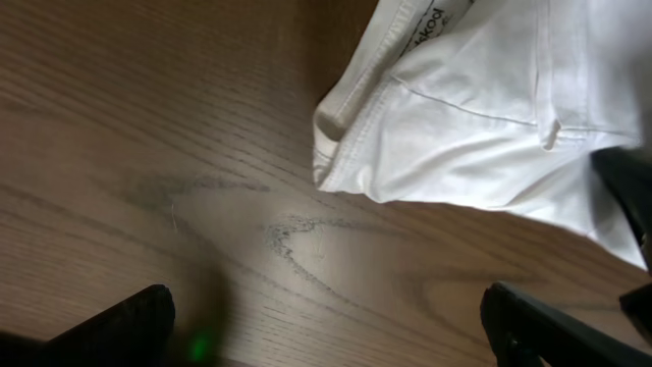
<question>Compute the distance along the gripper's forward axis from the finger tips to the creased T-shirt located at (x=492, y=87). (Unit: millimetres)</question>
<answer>Roughly 122 mm ahead of the tips.</answer>
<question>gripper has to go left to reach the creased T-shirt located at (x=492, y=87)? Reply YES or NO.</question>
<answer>NO</answer>
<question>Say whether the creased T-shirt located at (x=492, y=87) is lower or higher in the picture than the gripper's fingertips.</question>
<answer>The creased T-shirt located at (x=492, y=87) is higher in the picture.</answer>
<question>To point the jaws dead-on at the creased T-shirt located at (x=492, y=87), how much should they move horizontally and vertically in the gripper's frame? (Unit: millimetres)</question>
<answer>Go 94 mm right and 39 mm up.</answer>
